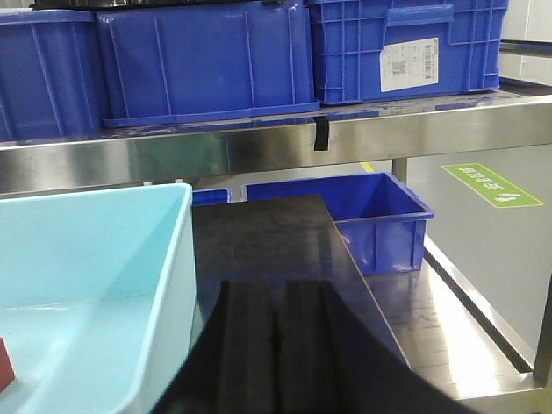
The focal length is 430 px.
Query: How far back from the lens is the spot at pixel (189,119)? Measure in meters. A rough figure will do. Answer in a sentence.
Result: In camera coordinates, the spot at pixel (189,119) has a depth of 0.70 metres.
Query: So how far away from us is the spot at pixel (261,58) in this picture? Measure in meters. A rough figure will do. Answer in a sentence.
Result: The image puts the spot at pixel (261,58) at a depth of 0.69 metres.
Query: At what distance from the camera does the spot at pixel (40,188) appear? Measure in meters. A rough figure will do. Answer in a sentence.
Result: The camera's distance to the spot at pixel (40,188) comes out to 0.54 metres.
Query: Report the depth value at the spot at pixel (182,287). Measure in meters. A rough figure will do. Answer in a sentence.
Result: The scene depth at the spot at pixel (182,287) is 0.29 metres.
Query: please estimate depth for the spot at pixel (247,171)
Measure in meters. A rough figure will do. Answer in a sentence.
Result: Relative to the camera, the spot at pixel (247,171) sits at a depth of 0.56 metres.
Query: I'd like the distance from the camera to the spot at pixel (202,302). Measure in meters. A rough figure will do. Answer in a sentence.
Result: The range from the camera to the spot at pixel (202,302) is 0.38 metres.
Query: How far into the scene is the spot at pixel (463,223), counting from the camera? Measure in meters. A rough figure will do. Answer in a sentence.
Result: The scene depth at the spot at pixel (463,223) is 2.42 metres.
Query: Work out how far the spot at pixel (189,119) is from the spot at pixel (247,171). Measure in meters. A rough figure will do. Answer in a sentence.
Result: From the spot at pixel (189,119) to the spot at pixel (247,171) it is 0.20 metres.
